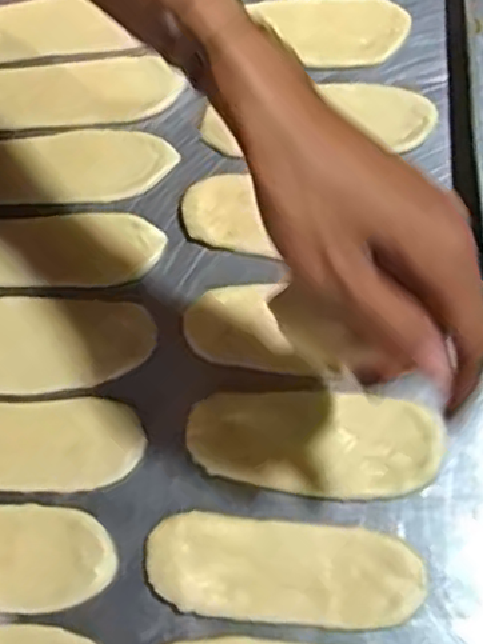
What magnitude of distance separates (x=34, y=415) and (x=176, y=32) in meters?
0.30

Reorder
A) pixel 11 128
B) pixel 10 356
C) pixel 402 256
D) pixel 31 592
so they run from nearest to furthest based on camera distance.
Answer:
pixel 402 256
pixel 31 592
pixel 10 356
pixel 11 128

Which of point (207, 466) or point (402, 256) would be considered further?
point (207, 466)

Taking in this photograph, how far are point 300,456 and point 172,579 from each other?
0.10 meters

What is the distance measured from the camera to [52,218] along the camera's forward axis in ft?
1.88

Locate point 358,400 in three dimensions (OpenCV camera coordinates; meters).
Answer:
(0.074, 0.050, 0.514)

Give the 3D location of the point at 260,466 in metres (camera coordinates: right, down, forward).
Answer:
(0.012, 0.088, 0.502)

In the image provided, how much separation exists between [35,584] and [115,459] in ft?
0.27

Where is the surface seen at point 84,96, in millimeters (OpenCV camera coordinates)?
(-120, -172, 606)

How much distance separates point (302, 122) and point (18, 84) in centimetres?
37.8

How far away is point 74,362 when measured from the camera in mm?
543

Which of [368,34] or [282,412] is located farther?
[368,34]

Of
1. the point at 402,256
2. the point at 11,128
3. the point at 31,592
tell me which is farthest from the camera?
the point at 11,128

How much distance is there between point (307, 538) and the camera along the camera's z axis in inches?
19.32

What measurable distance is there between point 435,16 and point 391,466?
349 mm

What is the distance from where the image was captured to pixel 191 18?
0.31 metres

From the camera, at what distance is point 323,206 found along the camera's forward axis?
0.31m

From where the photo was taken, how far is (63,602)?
1.590 ft

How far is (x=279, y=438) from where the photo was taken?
1.662 feet

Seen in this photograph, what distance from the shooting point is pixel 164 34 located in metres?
0.33

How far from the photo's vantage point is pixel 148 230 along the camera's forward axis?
56.9cm

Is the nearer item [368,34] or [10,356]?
[10,356]

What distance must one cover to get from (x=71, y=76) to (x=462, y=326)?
41.1 centimetres
